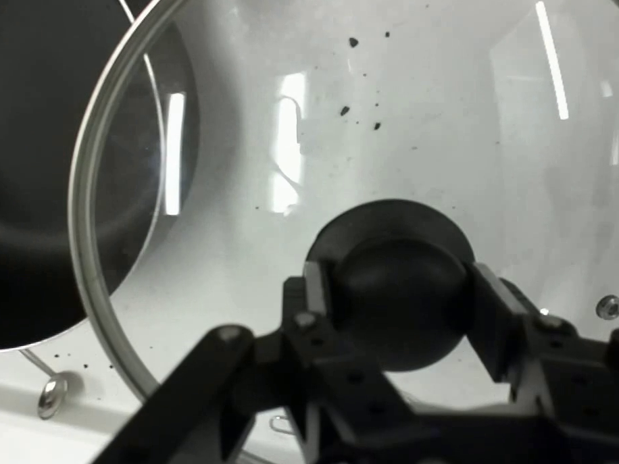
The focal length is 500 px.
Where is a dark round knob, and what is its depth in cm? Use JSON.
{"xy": [398, 277], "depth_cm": 14.7}
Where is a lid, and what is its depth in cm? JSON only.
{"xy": [461, 103], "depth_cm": 31.5}
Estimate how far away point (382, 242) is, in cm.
15.1
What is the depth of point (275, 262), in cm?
36.2
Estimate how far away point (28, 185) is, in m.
0.35
